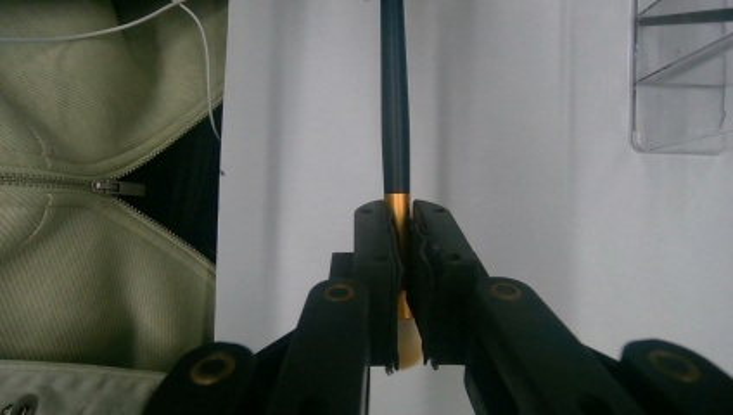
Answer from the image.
Operator: The point at [303, 132] — depth, in mm? Just the number.
Robot: 231
Operator: Tell me the distance between the camera and the point at [142, 146]. I need it in mm. Just the number.
Robot: 238
Operator: Give me the range from the camera to the point at [197, 317]. I need it in mm. Just the number.
Robot: 264
